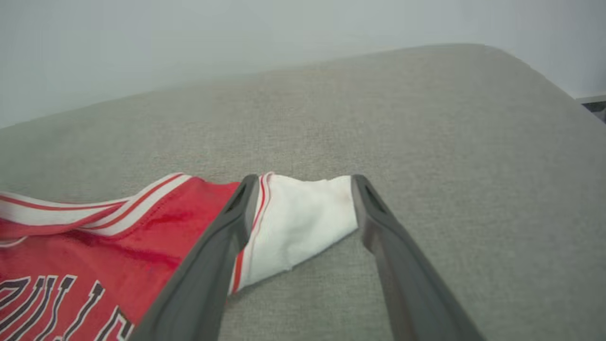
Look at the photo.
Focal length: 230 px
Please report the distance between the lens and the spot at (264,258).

Looks like 0.151 metres.

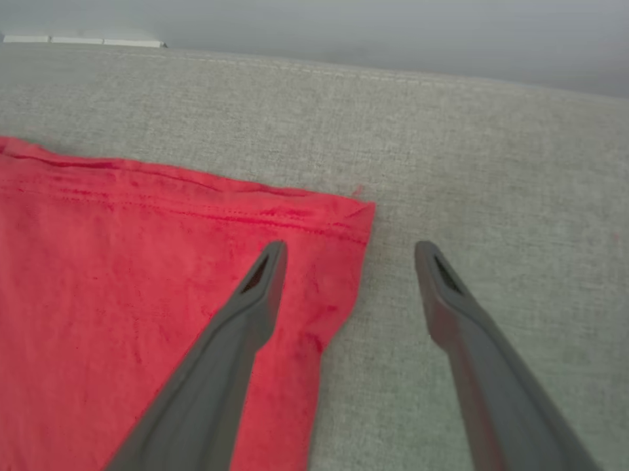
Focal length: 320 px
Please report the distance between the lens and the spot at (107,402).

Looks like 0.140 metres.

